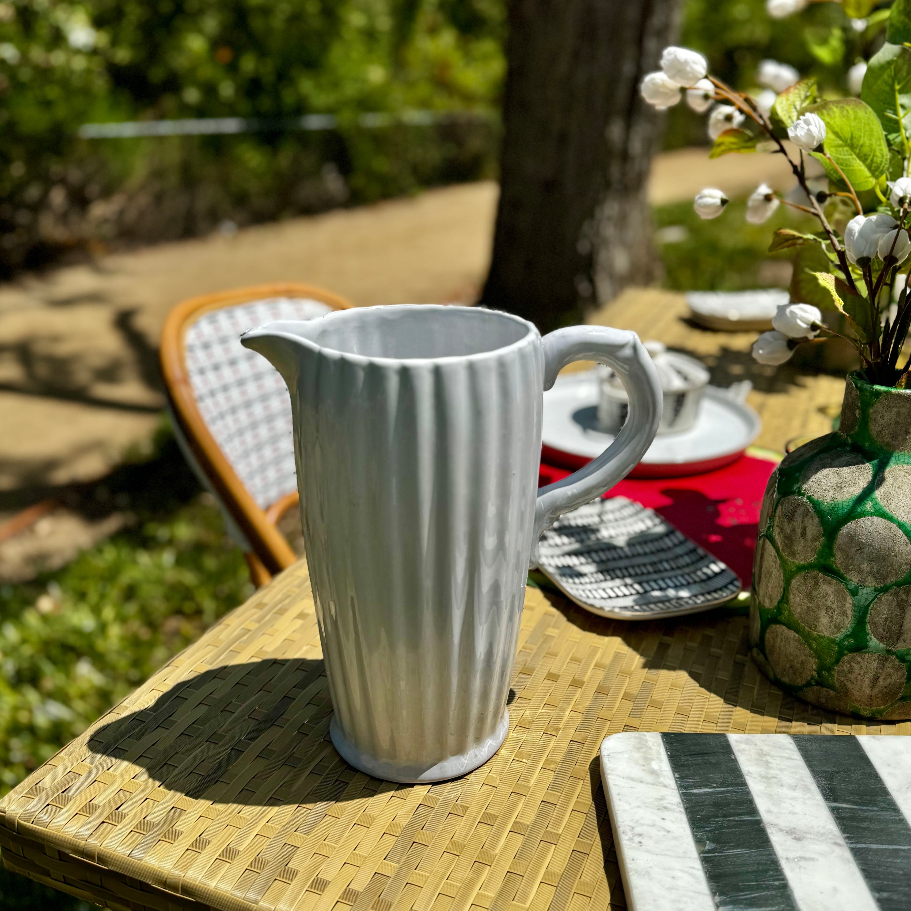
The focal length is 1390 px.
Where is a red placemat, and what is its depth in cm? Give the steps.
Pixel: (704, 506)
Opposite edges: (540, 469), (757, 517)
Size in the image = √((757 − 540)² + (517 − 469)²) = 222 px
Actual size ≈ 19.1 cm
Depth = focal length × actual size / size in the image = 1390 × 19.1 / 222 = 119.6 cm
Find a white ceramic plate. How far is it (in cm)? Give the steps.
Pixel: (665, 451)
Opposite edges: (543, 424), (753, 440)
Size in the image = √((753 − 543)² + (440 − 424)²) = 211 px
Actual size ≈ 19.4 cm
Depth = focal length × actual size / size in the image = 1390 × 19.4 / 211 = 127.8 cm
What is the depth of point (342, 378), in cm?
82.8
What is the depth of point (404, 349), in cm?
91.9
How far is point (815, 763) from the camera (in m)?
0.893
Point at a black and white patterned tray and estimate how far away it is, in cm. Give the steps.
Pixel: (630, 564)
Opposite edges: (541, 538), (738, 591)
Size in the image = √((738 − 541)² + (591 − 538)²) = 204 px
Actual size ≈ 15.8 cm
Depth = focal length × actual size / size in the image = 1390 × 15.8 / 204 = 107.7 cm
